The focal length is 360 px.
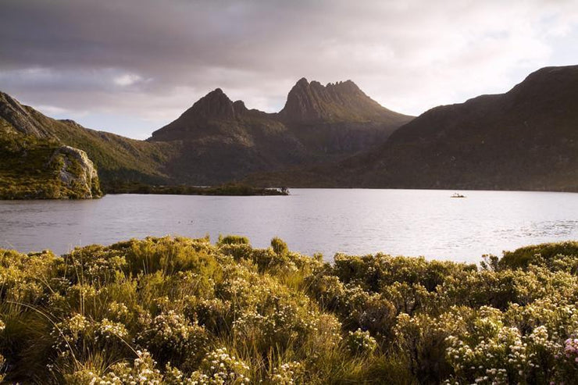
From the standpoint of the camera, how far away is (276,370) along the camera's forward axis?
17.3 ft

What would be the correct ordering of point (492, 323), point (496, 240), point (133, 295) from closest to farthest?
point (492, 323) → point (133, 295) → point (496, 240)

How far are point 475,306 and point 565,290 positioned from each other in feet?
7.31

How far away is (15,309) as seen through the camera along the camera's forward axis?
8.14 m

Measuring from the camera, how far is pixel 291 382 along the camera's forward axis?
4875mm

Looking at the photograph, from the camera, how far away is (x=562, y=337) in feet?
18.2

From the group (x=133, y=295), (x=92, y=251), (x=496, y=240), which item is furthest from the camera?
(x=496, y=240)

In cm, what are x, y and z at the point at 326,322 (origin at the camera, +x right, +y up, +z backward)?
(77, -264, -739)

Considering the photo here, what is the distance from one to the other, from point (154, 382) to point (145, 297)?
437 centimetres

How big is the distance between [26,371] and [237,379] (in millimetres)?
4302

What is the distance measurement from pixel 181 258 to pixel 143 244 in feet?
6.16

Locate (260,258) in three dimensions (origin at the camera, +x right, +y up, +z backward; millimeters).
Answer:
(-1279, -2944, -16359)

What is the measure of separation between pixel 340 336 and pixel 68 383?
14.7ft

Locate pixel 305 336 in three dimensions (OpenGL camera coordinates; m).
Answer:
(0.32, -2.78, -7.00)

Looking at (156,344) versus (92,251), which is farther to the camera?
(92,251)

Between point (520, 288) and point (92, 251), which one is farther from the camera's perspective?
point (92, 251)

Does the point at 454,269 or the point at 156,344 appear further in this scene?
the point at 454,269

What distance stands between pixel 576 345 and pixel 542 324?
217 cm

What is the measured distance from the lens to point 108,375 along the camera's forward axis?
4.88 m

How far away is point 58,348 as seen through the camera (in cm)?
594

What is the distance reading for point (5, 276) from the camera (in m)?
9.54

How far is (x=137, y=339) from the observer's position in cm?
653

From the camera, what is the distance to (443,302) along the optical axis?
10.4 m
